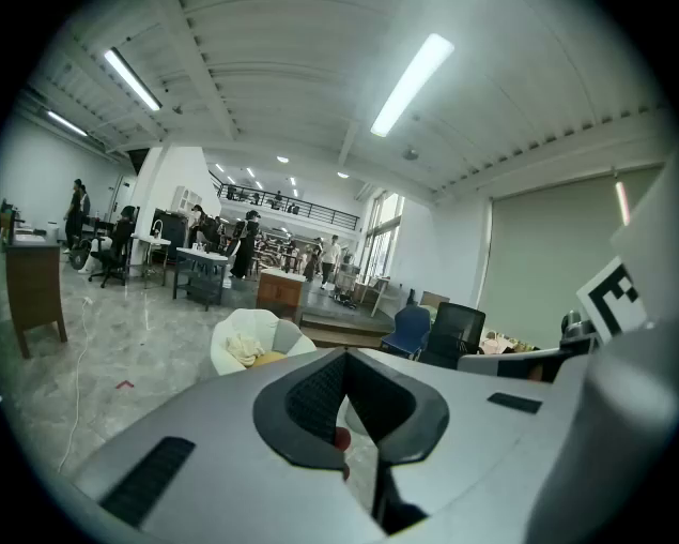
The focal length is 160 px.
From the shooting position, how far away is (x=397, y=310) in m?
2.951

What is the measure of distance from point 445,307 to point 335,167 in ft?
8.003

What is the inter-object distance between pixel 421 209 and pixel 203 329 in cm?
415.3

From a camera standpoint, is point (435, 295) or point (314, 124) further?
point (435, 295)

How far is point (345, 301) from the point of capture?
3332mm

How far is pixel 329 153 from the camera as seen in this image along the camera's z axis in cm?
216.7

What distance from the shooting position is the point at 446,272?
2185 millimetres

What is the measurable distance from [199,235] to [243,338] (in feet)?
8.257

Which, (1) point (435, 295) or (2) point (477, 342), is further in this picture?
(1) point (435, 295)

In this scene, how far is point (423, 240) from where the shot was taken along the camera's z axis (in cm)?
287.1

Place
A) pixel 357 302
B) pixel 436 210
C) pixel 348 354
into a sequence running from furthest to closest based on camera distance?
pixel 357 302, pixel 436 210, pixel 348 354

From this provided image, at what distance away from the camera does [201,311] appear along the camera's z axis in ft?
5.856

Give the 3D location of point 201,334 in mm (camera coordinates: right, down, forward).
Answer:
(-1455, 663, 1342)

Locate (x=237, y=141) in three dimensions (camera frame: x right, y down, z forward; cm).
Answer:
(-163.7, -208.1, 191.0)

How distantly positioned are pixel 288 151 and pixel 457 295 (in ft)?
10.607

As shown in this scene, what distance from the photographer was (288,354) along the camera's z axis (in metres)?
1.233

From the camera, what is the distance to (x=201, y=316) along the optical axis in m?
1.665

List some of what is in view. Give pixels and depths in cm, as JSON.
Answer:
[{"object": "beanbag", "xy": [237, 332], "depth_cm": 105.1}]
